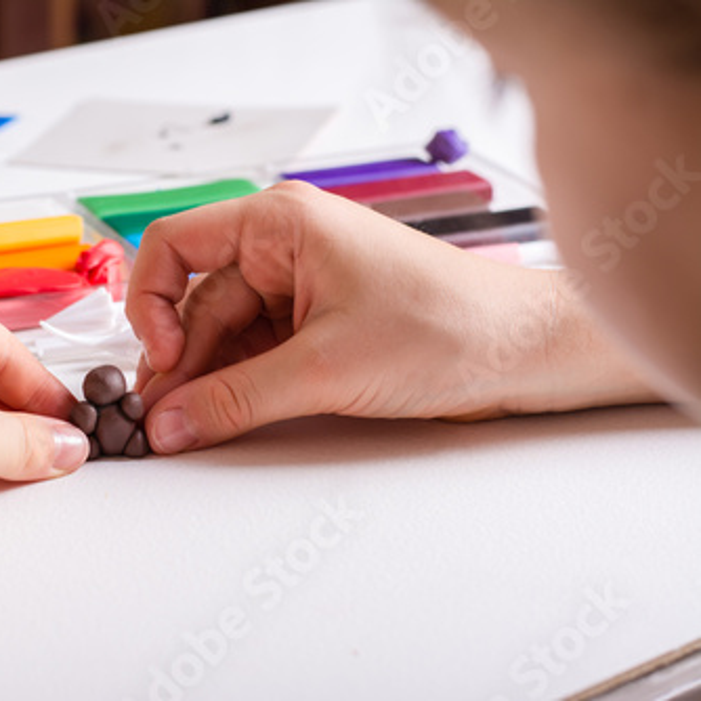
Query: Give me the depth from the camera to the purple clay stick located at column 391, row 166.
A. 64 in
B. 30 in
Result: B. 30 in
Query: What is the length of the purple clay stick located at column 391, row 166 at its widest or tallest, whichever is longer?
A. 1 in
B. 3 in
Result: B. 3 in
